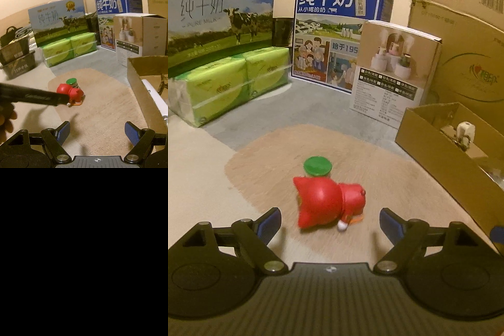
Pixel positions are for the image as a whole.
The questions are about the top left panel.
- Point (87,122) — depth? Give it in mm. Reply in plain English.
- Point (87,122) is at a depth of 235 mm.
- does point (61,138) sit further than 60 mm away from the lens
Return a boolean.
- True
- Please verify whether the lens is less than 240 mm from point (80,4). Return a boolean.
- False
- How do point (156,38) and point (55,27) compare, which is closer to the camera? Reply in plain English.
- In the comparison between point (156,38) and point (55,27), the closer to the camera is point (156,38).
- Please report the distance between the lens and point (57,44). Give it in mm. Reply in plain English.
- Point (57,44) sits 496 mm from the camera.
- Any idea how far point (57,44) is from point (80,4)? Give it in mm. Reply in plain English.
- distance from point (57,44) to point (80,4) is roughly 247 mm
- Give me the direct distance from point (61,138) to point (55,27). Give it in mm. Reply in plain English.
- The Euclidean distance from point (61,138) to point (55,27) measures 538 mm.
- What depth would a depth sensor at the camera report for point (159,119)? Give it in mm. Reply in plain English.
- From the lens, point (159,119) is about 138 mm away.
